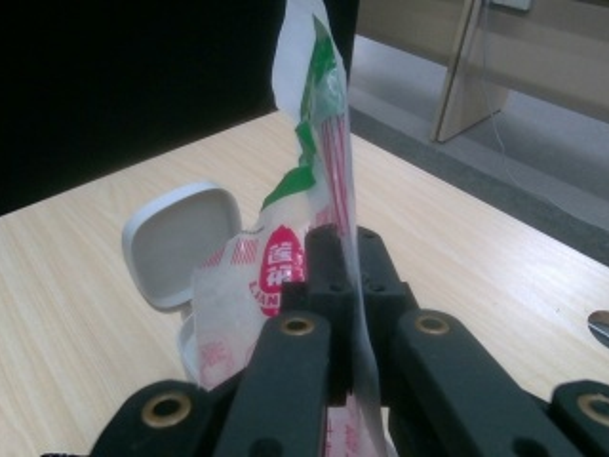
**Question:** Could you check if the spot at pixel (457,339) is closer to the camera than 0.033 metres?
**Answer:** No

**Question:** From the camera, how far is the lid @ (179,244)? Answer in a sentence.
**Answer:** The distance between the lens and the lid @ (179,244) is 0.248 metres.

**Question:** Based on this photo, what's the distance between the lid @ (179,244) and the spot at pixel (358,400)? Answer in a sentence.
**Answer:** The segment joining the lid @ (179,244) and the spot at pixel (358,400) has a length of 0.190 metres.

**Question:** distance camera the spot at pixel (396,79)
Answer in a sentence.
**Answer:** The spot at pixel (396,79) sits 2.323 metres from the camera.

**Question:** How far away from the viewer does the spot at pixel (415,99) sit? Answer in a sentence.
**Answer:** The spot at pixel (415,99) appears at a camera distance of 2.127 metres.

